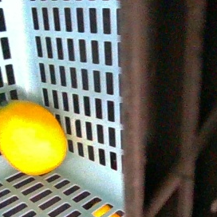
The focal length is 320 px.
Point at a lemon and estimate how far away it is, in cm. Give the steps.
Location: (29, 136)
Edge pixels: (10, 102), (50, 172)
Span in pixels = sqrt((50 - 10)^2 + (172 - 102)^2) = 81 px
Actual span: about 7.5 cm
Depth = focal length * actual span / span in pixels = 320 * 7.5 / 81 = 29.6 cm
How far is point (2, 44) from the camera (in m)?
0.295
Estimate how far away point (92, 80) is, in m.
0.272
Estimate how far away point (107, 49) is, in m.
0.252
